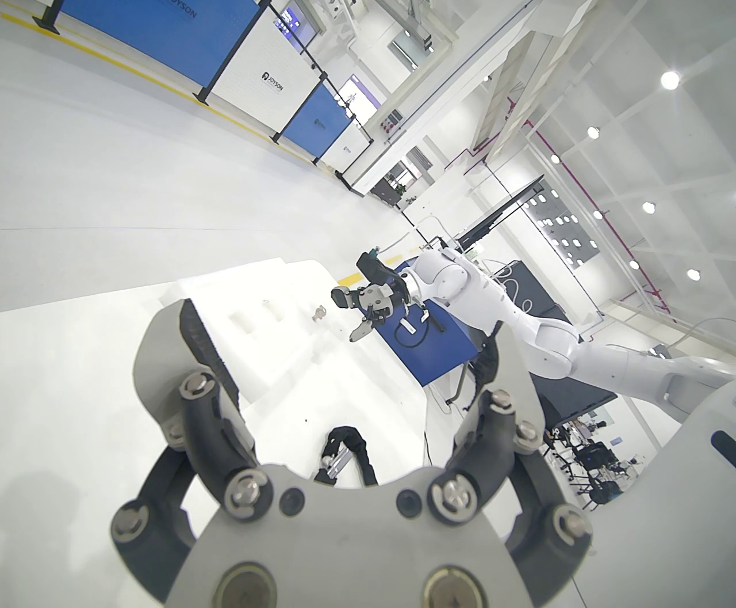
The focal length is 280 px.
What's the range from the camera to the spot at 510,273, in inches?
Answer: Roughly 151.8 inches.
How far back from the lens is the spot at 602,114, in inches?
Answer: I'd estimate 190.8 inches.
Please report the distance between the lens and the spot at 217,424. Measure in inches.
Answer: 2.9 inches, roughly.
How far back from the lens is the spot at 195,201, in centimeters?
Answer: I'd estimate 168.8 centimeters.
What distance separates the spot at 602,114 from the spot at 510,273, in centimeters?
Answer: Somewhere around 424.7 centimeters.
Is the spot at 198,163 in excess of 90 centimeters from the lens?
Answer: yes
